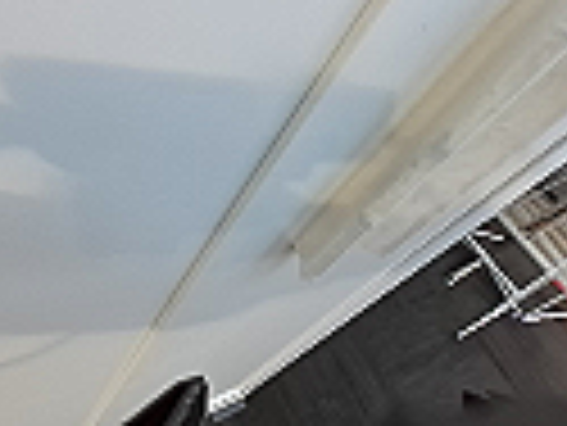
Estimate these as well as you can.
<question>nearer the camera? pixel (374, 396) or pixel (487, 346)
a: pixel (374, 396)
b: pixel (487, 346)</question>
<answer>a</answer>
<question>How much distance lies between pixel (410, 392) and pixel (496, 70), point to point?
a: 2.5 m
b: 1.4 m</question>
<answer>b</answer>
<question>What's the z-distance of pixel (555, 382) from the camera?
a: 1.8 m
b: 3.8 m</question>
<answer>a</answer>
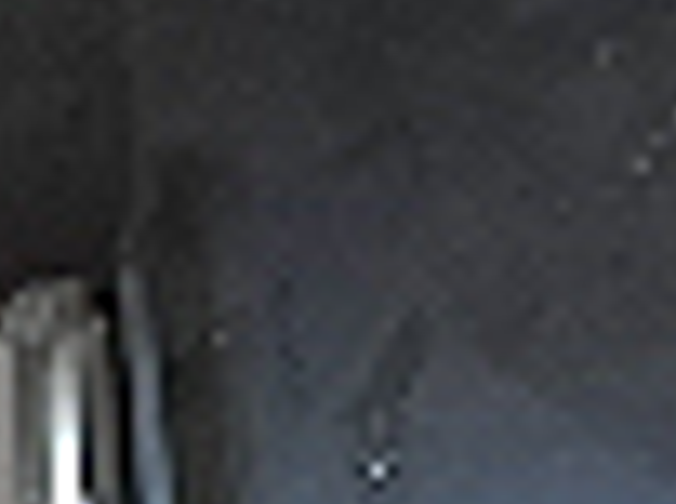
<question>How much distance lies between pixel (351, 431) and pixel (616, 271), point to point? A rough figure will do.</question>
<answer>0.1 m</answer>
<question>What's the z-distance of pixel (152, 165) from the camera?
a: 0.2 m
b: 0.4 m</question>
<answer>b</answer>
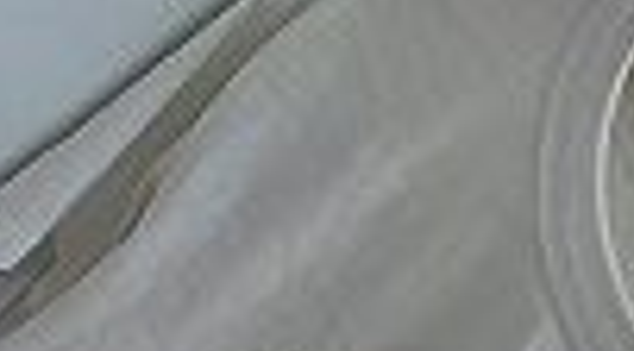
<question>What's the z-distance of pixel (235, 297) from the camera?
a: 0.3 m
b: 0.6 m
c: 1.3 m</question>
<answer>a</answer>
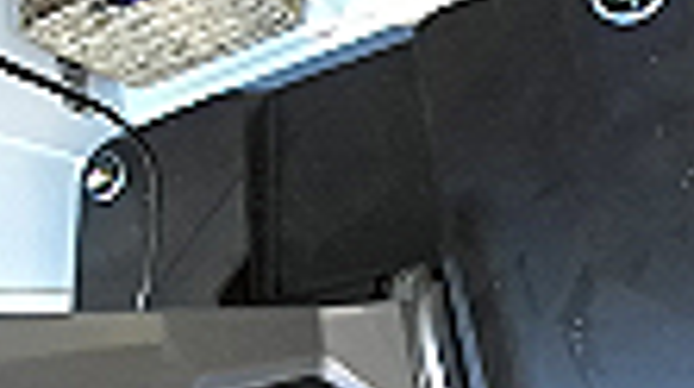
<question>What's the z-distance of pixel (390, 203) from the camera?
a: 0.5 m
b: 0.3 m</question>
<answer>a</answer>
